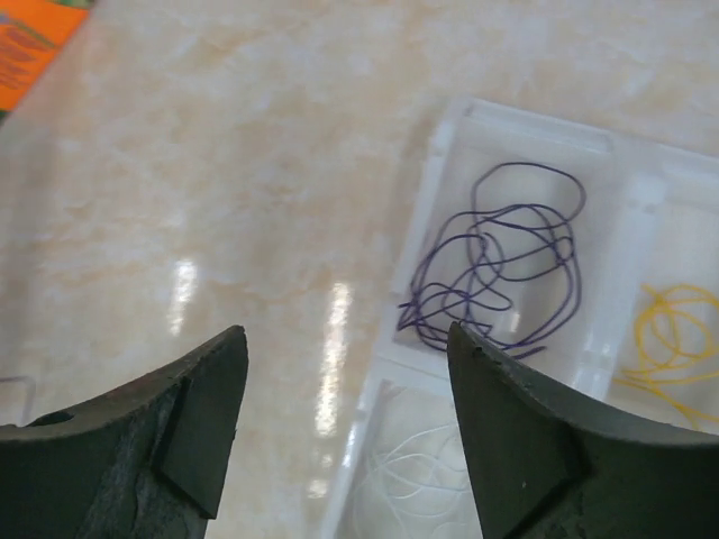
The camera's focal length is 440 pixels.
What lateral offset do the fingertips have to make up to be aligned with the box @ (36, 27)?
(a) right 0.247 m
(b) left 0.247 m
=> (b) left 0.247 m
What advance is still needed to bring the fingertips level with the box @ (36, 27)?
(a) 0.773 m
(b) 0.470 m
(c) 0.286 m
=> (c) 0.286 m
